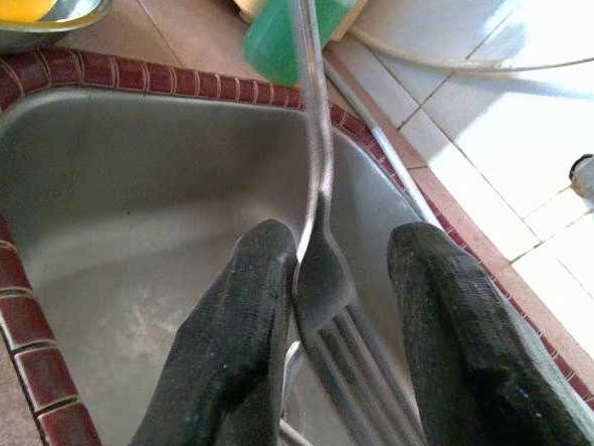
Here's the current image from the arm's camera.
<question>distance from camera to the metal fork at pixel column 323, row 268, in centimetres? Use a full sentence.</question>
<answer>Judging by eye, the metal fork at pixel column 323, row 268 is 10.7 centimetres from the camera.</answer>
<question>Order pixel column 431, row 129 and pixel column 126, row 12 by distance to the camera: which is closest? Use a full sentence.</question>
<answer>Out of pixel column 431, row 129 and pixel column 126, row 12, closest to the camera is pixel column 126, row 12.</answer>
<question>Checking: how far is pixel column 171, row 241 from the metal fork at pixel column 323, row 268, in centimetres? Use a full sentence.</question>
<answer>The straight-line distance between pixel column 171, row 241 and the metal fork at pixel column 323, row 268 is 28.9 centimetres.</answer>
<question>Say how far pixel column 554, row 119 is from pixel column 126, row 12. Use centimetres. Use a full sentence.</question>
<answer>Pixel column 554, row 119 and pixel column 126, row 12 are 36.9 centimetres apart.</answer>
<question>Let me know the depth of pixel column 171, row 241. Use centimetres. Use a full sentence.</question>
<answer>The range from the camera to pixel column 171, row 241 is 36.9 centimetres.</answer>
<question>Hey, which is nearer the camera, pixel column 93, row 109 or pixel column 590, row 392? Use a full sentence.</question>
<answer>For pixel column 93, row 109 versus pixel column 590, row 392, closer to the camera is pixel column 93, row 109.</answer>
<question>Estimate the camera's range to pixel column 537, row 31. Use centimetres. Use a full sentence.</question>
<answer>Measured from the camera, pixel column 537, row 31 is 36.2 centimetres away.</answer>
